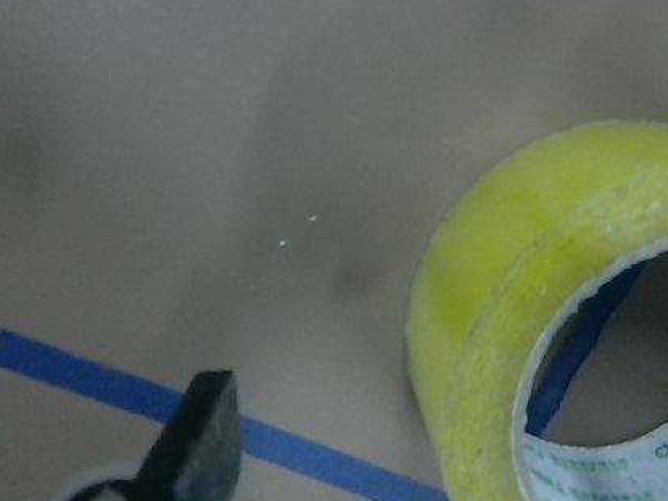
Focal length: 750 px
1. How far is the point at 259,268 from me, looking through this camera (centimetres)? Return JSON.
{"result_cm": 19.3}
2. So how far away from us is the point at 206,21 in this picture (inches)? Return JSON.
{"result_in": 6.9}
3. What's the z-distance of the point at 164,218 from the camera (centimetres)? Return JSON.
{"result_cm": 18.9}
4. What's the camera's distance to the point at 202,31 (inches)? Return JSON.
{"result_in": 6.9}
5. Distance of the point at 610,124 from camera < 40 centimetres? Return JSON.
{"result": true}
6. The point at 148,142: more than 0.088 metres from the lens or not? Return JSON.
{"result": true}
